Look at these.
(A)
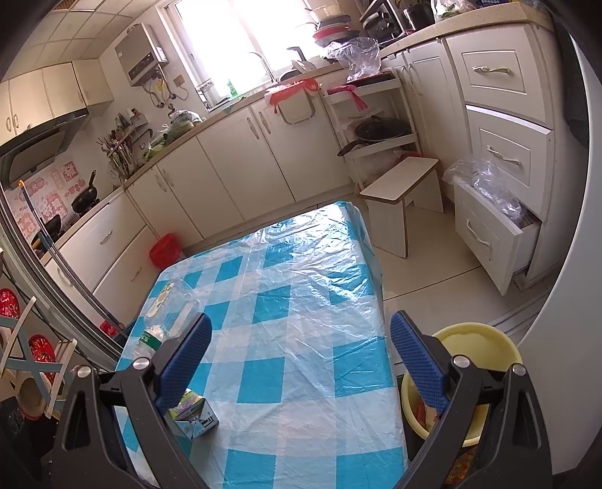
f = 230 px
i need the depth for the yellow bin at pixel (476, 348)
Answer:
about 31.8 cm
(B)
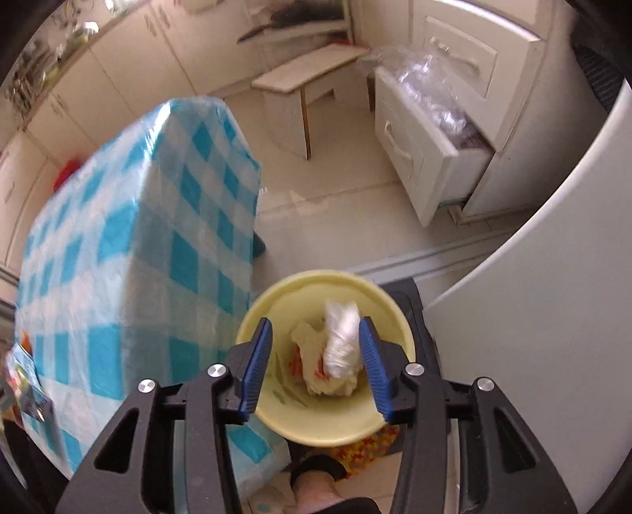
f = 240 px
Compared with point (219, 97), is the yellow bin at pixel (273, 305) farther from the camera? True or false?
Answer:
false
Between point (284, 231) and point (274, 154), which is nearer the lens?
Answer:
point (284, 231)
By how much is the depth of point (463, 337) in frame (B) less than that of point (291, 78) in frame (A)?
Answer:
65.8 cm
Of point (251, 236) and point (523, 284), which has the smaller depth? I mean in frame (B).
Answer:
point (523, 284)
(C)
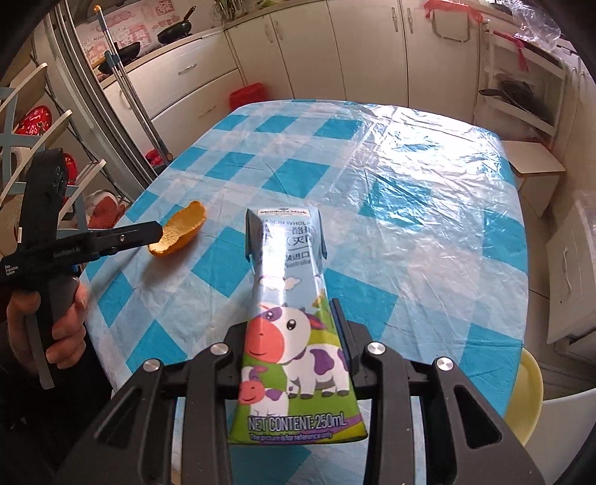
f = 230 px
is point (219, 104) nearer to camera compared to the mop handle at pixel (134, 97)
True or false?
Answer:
false
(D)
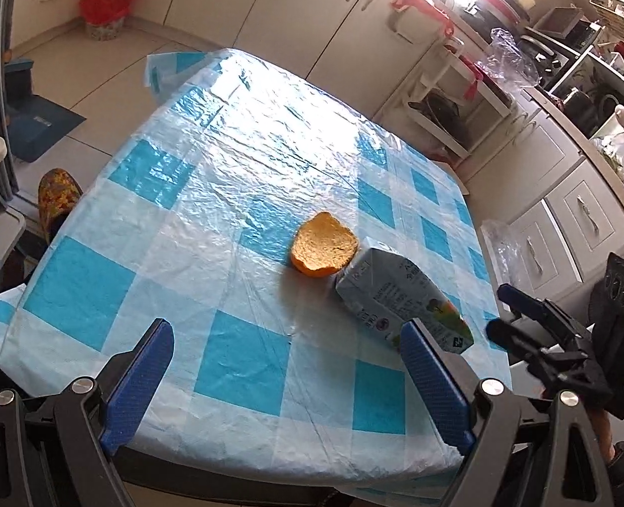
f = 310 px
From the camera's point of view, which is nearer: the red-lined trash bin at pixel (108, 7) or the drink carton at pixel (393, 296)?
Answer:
the drink carton
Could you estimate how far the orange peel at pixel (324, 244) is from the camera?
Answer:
about 25.2 cm
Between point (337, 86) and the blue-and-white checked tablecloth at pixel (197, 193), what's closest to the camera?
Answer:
the blue-and-white checked tablecloth at pixel (197, 193)
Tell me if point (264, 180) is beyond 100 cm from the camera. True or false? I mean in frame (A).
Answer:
true
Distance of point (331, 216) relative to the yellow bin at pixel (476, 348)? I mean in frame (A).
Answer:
about 38.6 cm
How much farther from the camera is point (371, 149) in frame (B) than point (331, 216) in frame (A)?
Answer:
27.1 cm
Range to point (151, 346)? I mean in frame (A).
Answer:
about 28.8 cm
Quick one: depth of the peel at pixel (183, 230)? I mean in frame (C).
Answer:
about 20.6 cm
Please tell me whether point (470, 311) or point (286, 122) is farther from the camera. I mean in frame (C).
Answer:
point (286, 122)
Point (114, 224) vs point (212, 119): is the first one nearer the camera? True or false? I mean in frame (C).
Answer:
true
